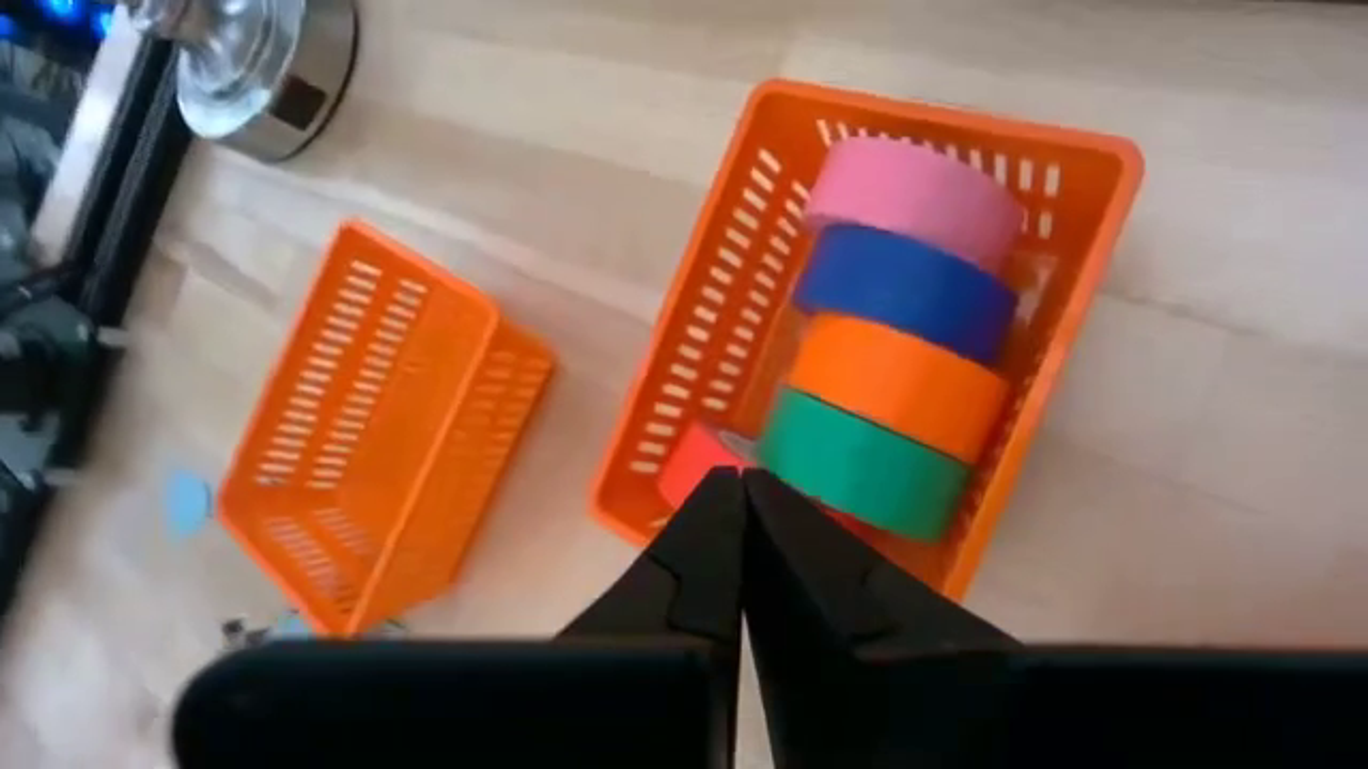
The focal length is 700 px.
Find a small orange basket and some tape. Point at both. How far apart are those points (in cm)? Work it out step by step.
Small orange basket: at (411, 374), depth ~ 34.7 cm
Tape: at (881, 278), depth ~ 18.8 cm
Difference in the image plane ~ 19.1 cm
Depth difference = 34.7 - 18.8 = 15.9 cm
Total distance = sqrt(difference in the image plane**2 + depth difference**2) = sqrt(19.1**2 + 15.9**2) = 24.9 cm
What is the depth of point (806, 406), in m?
0.193
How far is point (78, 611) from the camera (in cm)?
46.3
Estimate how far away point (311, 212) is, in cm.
41.1
